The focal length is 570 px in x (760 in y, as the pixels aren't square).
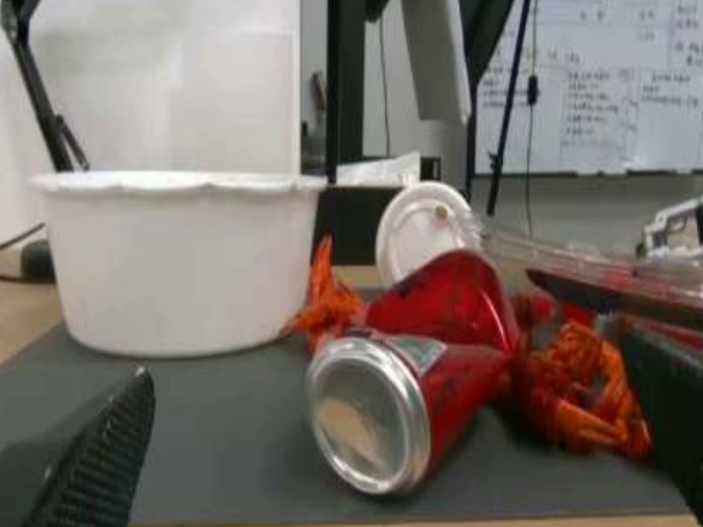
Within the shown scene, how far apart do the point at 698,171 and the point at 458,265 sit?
2913 millimetres

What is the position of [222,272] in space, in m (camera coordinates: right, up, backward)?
(-0.082, -0.005, -0.359)

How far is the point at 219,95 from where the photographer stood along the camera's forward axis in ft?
2.482

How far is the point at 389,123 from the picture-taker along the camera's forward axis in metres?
2.886

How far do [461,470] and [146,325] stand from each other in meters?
0.217

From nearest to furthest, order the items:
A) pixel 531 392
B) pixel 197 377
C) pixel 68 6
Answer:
pixel 531 392
pixel 197 377
pixel 68 6

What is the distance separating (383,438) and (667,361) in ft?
0.385

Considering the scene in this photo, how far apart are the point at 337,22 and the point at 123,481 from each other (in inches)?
35.91

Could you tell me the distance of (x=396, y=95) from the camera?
2.860 meters

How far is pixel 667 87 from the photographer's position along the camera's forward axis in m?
2.661

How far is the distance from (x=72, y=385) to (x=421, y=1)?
49.99 inches

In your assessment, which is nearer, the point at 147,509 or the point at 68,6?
the point at 147,509

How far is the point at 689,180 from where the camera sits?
283.4 cm

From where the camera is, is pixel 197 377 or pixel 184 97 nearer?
pixel 197 377

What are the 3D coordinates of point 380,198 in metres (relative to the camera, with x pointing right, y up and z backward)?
(0.038, 0.061, -0.725)

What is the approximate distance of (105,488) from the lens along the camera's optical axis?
91 millimetres

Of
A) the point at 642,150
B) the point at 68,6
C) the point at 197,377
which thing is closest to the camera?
the point at 197,377

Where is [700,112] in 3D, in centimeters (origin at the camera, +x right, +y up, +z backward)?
(161.6, 52.1, -267.7)

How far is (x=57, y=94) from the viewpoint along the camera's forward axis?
2.517 ft

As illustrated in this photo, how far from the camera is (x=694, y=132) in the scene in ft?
8.827

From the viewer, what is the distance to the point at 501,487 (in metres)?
0.227

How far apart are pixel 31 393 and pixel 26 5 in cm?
47.9

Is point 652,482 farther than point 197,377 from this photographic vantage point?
No
